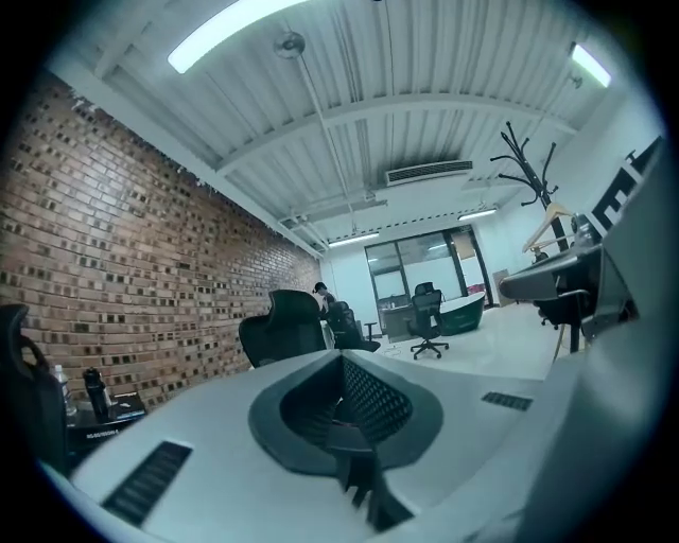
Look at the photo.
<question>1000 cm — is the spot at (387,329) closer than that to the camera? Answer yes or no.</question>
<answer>Yes</answer>
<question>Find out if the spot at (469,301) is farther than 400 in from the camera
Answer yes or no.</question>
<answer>No</answer>
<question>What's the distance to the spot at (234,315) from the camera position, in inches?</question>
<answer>Roughly 91.0 in from the viewpoint.</answer>
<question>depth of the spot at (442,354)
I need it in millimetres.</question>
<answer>I'd estimate 3298 mm.</answer>
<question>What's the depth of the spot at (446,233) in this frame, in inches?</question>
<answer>It's 279.5 in away.</answer>
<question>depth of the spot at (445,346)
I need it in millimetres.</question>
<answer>Close to 3611 mm.</answer>
